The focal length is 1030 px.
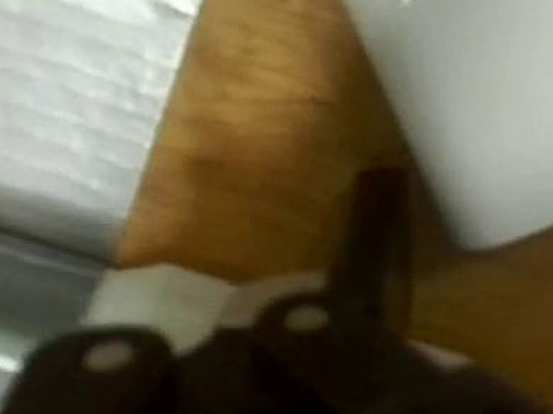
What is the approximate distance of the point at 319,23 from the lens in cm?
15.4

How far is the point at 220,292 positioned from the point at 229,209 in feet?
0.042

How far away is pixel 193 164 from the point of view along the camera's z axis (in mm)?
163

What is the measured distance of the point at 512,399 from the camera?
9.0cm

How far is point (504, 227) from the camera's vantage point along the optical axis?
0.141 meters

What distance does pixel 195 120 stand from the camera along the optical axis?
161mm

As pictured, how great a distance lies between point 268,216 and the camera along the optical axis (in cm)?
16.6

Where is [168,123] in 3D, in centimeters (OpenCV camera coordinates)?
(-1.5, -1.3, 16.1)

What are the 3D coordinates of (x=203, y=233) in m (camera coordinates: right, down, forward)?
(-0.011, 0.004, 0.167)

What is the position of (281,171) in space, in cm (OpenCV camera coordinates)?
(0.1, -0.6, 16.3)

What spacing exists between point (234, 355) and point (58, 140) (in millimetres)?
61

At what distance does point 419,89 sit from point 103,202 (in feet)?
0.183

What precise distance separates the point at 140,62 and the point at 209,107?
12 millimetres

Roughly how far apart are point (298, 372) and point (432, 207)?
66mm

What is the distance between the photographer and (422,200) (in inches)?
6.45

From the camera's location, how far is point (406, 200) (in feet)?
0.496

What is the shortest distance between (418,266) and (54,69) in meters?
0.062

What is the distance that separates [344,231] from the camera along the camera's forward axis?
0.137 meters
